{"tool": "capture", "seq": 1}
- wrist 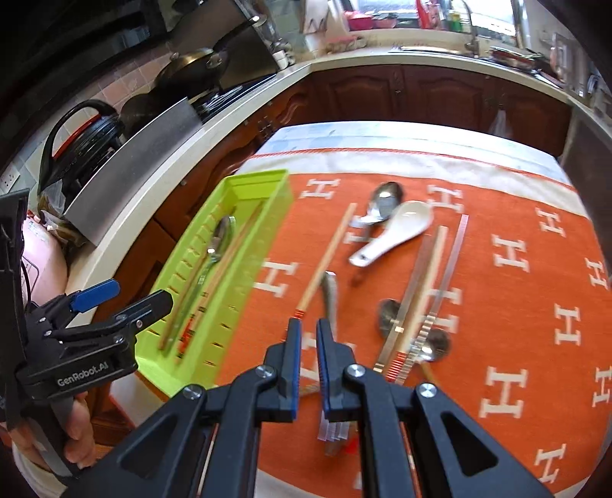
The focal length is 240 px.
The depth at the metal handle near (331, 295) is twenty-three centimetres.
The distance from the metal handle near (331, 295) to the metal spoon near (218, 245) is sixteen centimetres.
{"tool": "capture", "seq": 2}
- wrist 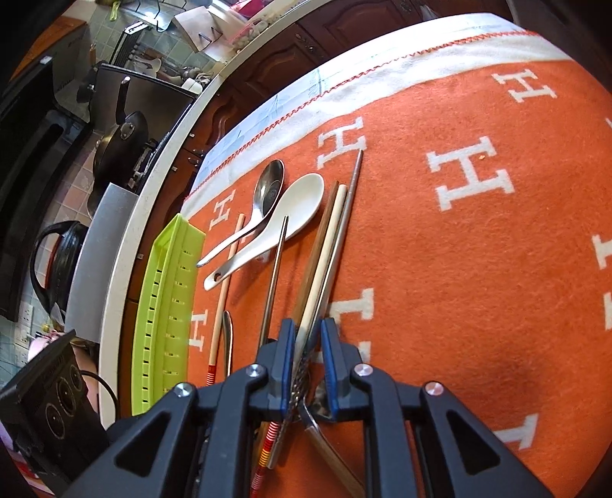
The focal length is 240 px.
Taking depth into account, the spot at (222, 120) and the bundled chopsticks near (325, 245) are seventy-three centimetres apart.
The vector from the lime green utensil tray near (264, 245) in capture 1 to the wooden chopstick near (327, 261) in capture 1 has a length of eight centimetres.
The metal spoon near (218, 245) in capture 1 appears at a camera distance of twenty-nine centimetres.
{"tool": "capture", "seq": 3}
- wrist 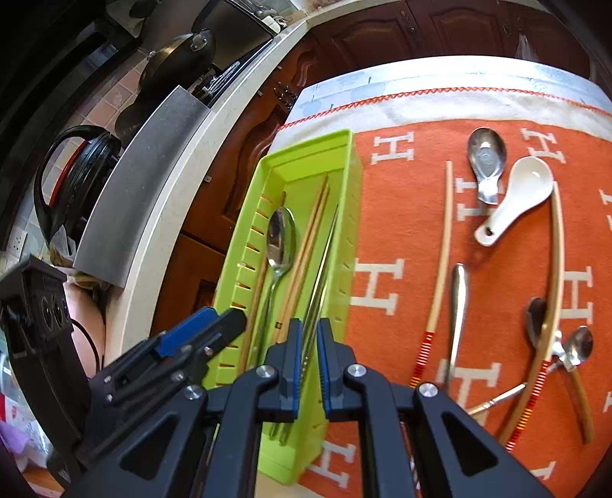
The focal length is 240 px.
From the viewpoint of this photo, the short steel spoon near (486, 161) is fifteen centimetres away.
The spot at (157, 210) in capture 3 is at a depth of twenty-seven centimetres.
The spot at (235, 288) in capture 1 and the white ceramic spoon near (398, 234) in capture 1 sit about eighteen centimetres from each other.
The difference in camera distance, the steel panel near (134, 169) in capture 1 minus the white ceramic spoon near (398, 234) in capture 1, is eight centimetres.
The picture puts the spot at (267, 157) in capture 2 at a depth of twenty-five centimetres.
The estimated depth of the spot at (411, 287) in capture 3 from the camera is sixteen centimetres.
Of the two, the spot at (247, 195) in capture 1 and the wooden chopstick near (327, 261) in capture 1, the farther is the spot at (247, 195) in capture 1.
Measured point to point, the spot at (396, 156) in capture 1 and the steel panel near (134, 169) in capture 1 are forty-six centimetres apart.
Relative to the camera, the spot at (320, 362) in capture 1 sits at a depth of nine centimetres.
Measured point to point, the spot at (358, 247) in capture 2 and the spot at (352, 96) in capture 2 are seventeen centimetres apart.
